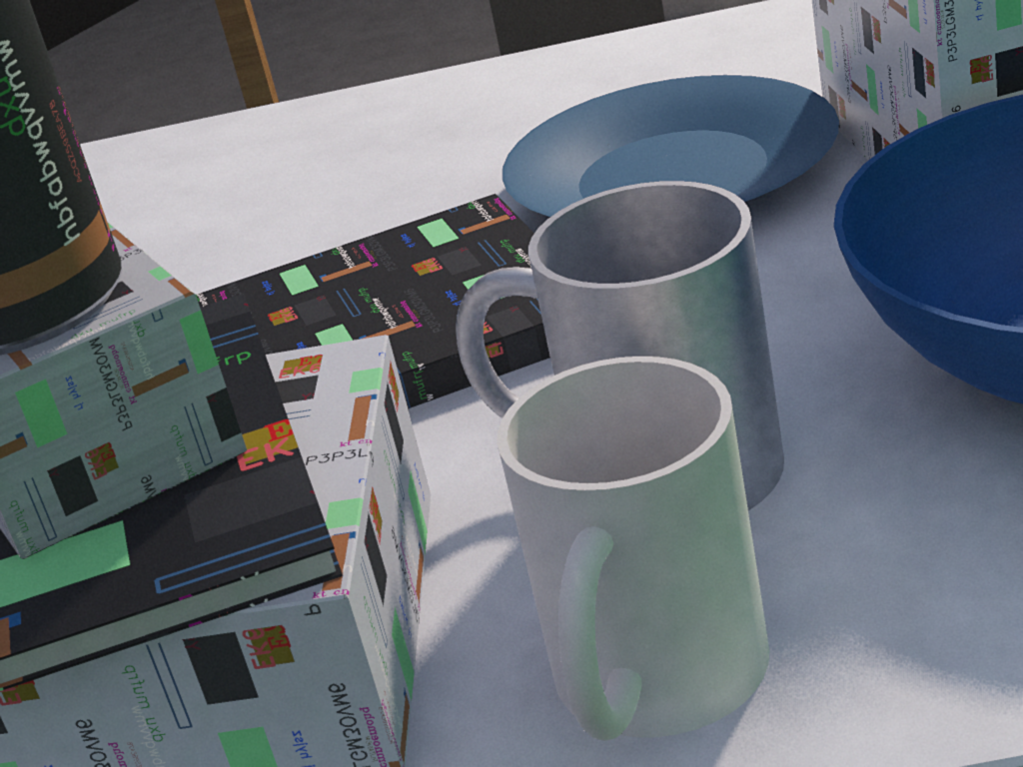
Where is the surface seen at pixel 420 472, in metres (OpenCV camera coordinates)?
(-0.034, 0.033, 0.633)

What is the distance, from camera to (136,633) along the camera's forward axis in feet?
1.595

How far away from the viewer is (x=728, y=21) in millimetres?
1008

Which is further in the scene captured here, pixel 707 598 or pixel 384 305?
pixel 384 305

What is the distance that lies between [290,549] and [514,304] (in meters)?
0.260

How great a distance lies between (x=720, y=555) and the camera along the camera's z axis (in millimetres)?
494

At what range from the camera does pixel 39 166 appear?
0.482 metres

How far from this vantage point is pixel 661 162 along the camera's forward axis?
33.52 inches

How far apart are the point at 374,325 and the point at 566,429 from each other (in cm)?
22.3

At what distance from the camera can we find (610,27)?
2.758m

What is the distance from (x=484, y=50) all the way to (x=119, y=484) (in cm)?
311.5

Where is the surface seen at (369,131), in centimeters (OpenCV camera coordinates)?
(-8.0, -14.2, 97.2)

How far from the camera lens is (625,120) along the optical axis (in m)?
0.887

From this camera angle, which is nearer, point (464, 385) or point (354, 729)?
point (354, 729)

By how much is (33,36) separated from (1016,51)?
15.82 inches

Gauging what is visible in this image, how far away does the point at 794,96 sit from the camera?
0.856 meters
